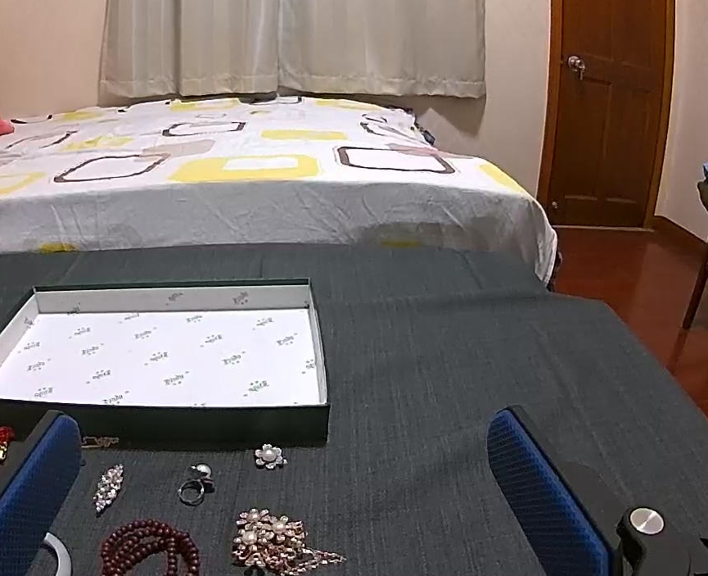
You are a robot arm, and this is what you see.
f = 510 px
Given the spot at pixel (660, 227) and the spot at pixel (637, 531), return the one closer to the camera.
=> The spot at pixel (637, 531).
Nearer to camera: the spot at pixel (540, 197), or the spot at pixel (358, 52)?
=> The spot at pixel (358, 52).
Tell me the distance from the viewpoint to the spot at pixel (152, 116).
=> Approx. 1.58m.
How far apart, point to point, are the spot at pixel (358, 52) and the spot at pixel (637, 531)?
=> Approx. 2.11m.
